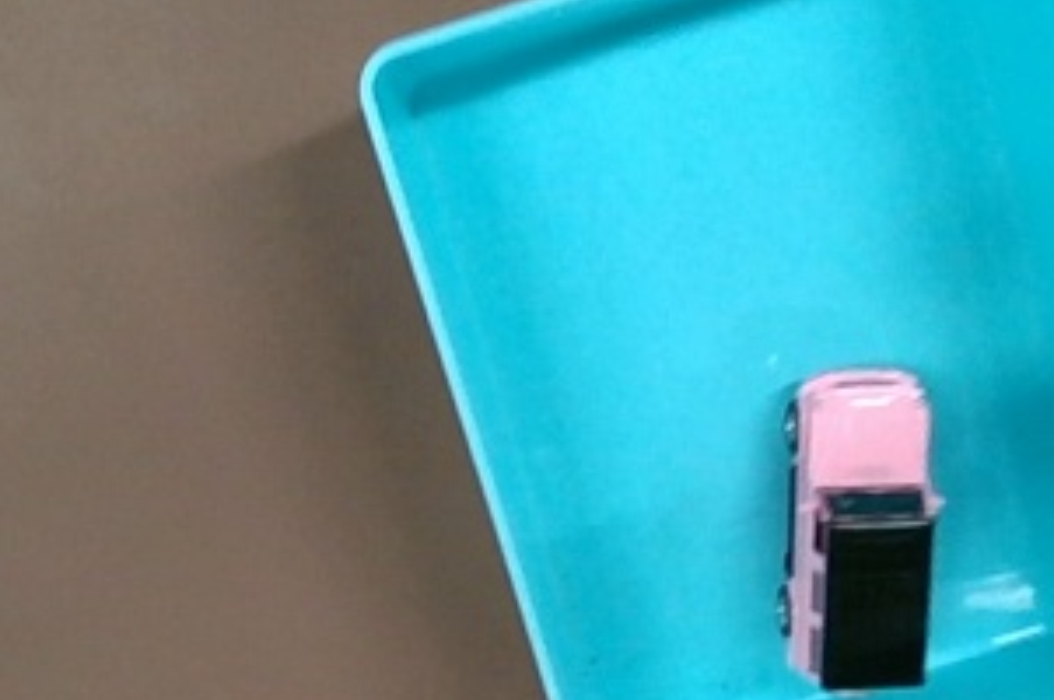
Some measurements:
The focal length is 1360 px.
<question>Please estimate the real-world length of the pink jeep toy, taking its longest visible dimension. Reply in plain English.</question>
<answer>I'd put the pink jeep toy at 11.7 centimetres.</answer>
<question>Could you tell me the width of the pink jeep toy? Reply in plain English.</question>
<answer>It measures about 5.3 centimetres.</answer>
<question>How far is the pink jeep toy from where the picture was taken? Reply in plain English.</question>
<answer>It's roughly 49.0 centimetres from the lens.</answer>
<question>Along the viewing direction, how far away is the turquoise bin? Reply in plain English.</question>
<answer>Roughly 49.9 centimetres.</answer>
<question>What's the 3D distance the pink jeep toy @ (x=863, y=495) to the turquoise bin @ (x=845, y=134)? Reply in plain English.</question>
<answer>It comes to 13.3 centimetres.</answer>
